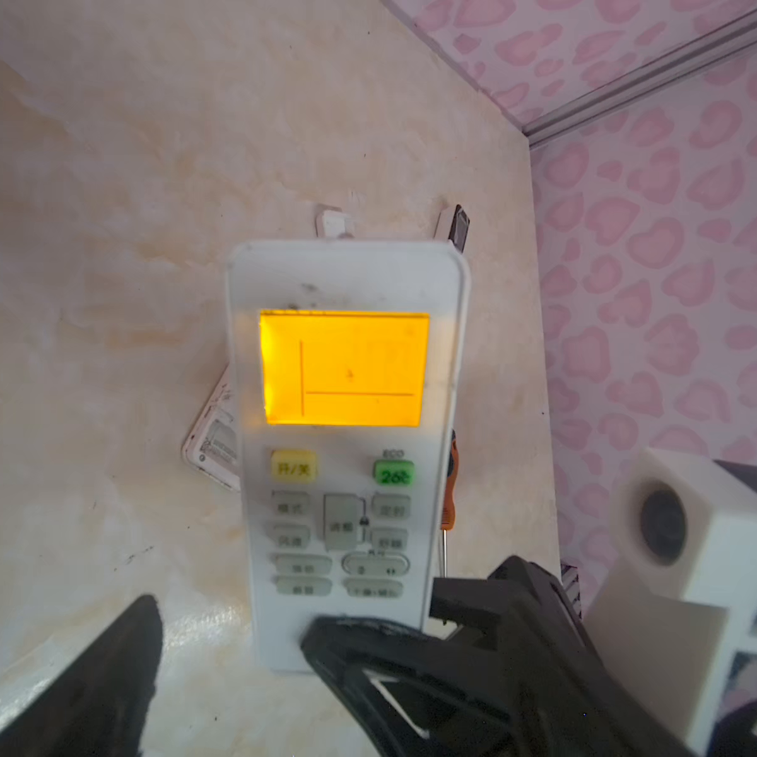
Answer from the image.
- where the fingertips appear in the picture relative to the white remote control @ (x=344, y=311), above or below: Below.
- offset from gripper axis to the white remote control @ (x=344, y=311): Right: 0.4 centimeters, then up: 5.9 centimeters.
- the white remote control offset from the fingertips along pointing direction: 2.7 centimeters.
